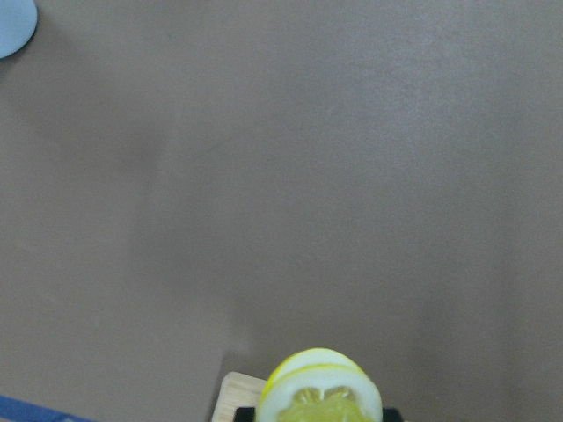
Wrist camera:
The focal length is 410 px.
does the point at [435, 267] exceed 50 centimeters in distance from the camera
No.
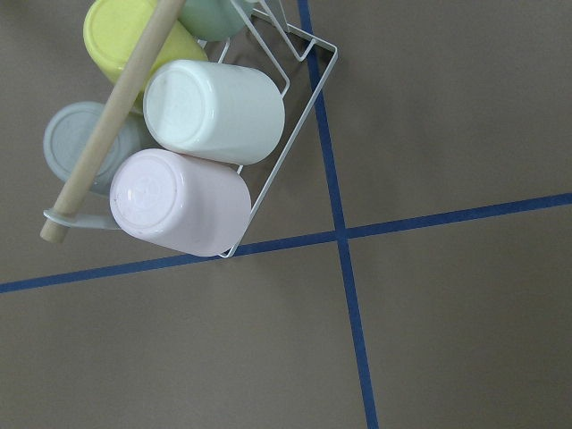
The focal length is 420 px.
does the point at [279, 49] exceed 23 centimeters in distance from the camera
Yes.
